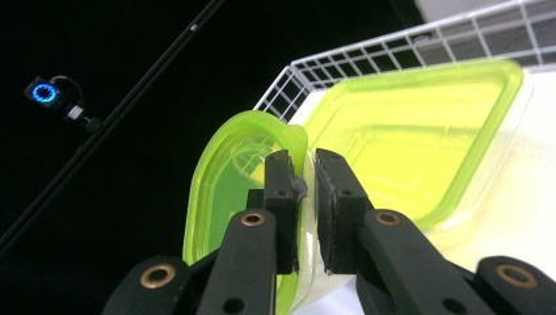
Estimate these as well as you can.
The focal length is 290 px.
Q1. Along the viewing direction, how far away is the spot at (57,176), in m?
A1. roughly 0.946 metres

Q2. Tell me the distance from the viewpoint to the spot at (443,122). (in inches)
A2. roughly 6.3 inches

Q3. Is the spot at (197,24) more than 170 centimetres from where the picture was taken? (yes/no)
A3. no

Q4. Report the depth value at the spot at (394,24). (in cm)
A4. roughly 127.2 centimetres

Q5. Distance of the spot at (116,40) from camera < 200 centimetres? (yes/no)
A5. yes

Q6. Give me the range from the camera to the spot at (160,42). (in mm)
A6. roughly 1073 millimetres

